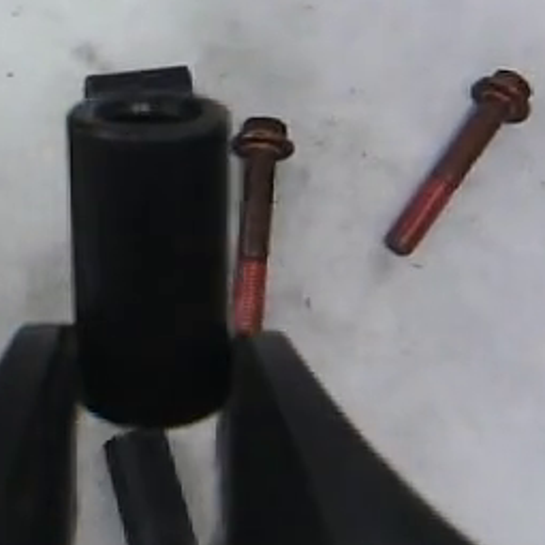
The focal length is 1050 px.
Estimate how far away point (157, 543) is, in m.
0.267
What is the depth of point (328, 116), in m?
0.341
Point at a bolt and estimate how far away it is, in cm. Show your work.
Location: (499, 92)
Opposite edges: (387, 233), (521, 77)
Span in pixels = √((521 − 387)² + (233 − 77)²) = 206 px
Actual span ≈ 6.8 cm
Distance from the camera = focal length × actual span / span in pixels = 1050 × 6.8 / 206 = 34.7 cm
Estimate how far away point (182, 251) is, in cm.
11.2
